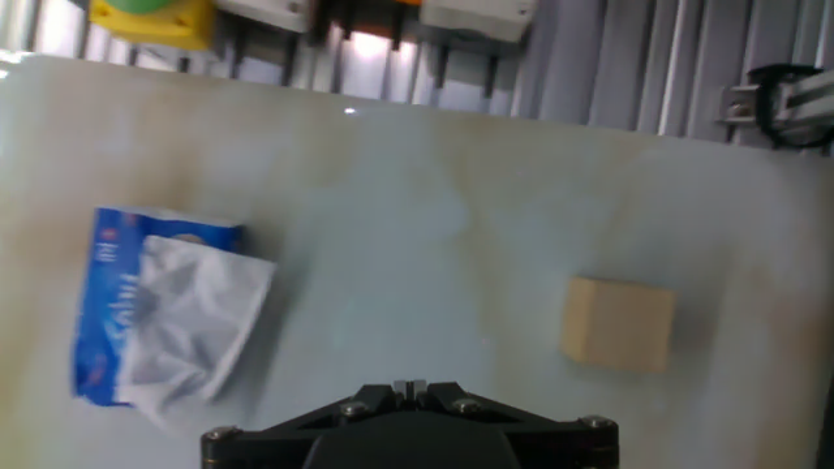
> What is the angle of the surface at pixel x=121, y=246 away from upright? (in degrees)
approximately 81°
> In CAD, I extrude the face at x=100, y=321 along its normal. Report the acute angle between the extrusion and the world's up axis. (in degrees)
approximately 25°
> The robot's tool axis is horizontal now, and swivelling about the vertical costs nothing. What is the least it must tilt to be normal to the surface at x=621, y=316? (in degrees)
approximately 88°
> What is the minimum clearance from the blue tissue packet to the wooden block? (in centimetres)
approximately 24.8 centimeters
